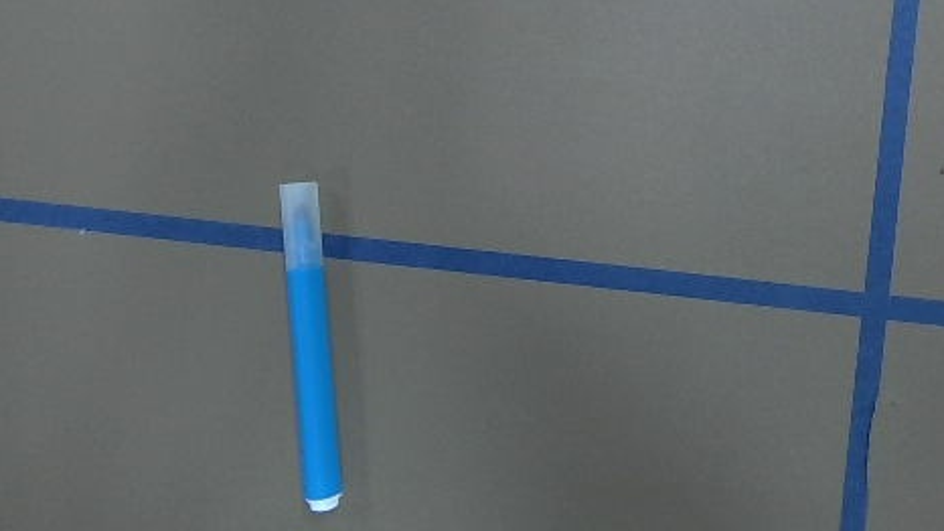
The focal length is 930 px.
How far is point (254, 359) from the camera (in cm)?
39.1
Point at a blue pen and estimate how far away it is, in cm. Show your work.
Position in the image: (300, 211)
Opposite edges: (297, 183), (326, 512)
Size in pixels = √((326 - 297)² + (512 - 183)²) = 330 px
Actual size ≈ 13.3 cm
Depth = focal length · actual size / size in pixels = 930 · 13.3 / 330 = 37.5 cm
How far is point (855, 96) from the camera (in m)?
0.382
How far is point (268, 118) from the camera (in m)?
0.394
